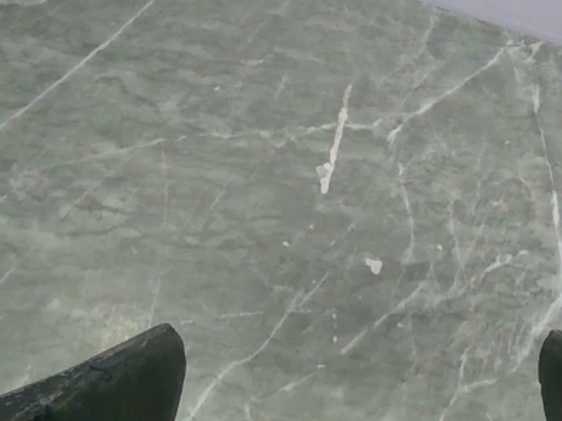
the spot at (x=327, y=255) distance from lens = 43.0 cm
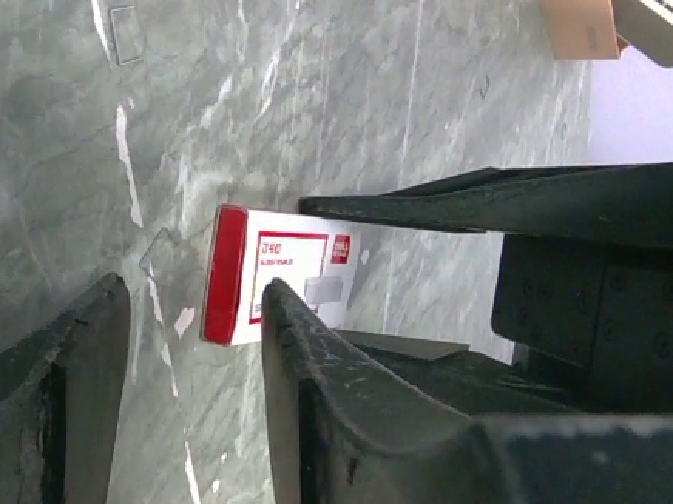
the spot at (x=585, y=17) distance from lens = 46.9 cm
